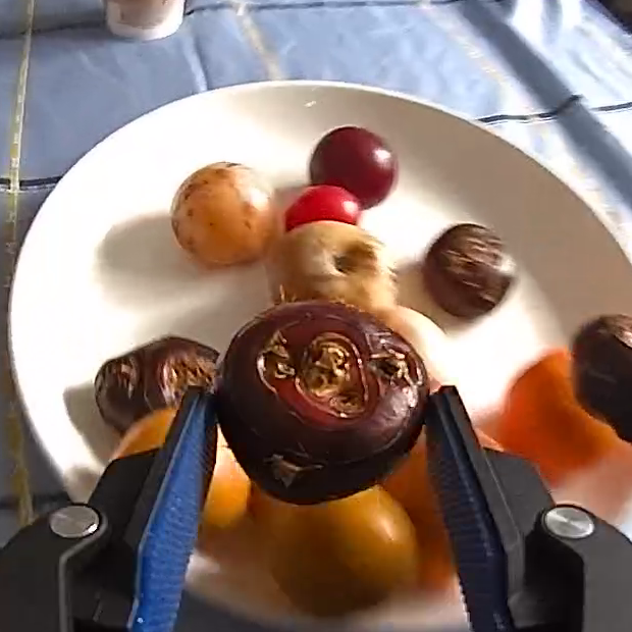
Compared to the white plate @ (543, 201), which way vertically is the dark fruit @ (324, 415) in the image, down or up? down
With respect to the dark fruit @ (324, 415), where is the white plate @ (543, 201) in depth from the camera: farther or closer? farther
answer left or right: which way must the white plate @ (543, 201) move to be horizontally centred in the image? left
